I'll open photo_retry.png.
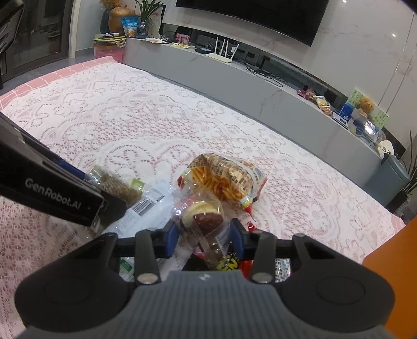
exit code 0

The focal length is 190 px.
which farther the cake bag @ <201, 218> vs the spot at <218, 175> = spot at <218, 175>
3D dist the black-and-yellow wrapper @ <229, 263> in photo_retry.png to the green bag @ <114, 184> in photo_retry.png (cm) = 11.3
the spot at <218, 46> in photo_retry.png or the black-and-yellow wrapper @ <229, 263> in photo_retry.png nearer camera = black-and-yellow wrapper @ <229, 263> in photo_retry.png
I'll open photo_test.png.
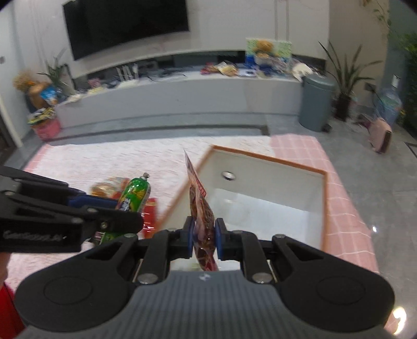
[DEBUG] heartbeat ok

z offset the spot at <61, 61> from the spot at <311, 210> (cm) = 110.1
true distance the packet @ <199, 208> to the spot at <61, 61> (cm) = 240.3
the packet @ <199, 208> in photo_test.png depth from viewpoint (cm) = 13.9
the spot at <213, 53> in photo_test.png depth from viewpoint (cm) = 144.5
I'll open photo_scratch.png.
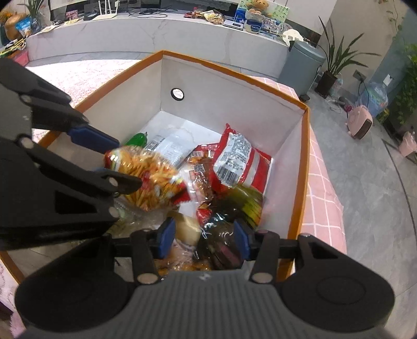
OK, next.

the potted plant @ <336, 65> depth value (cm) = 114.3
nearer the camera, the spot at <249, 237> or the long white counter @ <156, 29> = spot at <249, 237>
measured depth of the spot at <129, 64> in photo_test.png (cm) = 146.8
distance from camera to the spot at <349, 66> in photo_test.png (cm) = 116.2
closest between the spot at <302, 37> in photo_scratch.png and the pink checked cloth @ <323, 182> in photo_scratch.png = pink checked cloth @ <323, 182> in photo_scratch.png
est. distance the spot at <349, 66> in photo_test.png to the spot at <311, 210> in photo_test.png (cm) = 171.9
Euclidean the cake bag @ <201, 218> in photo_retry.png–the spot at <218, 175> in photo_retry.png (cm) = 5.3
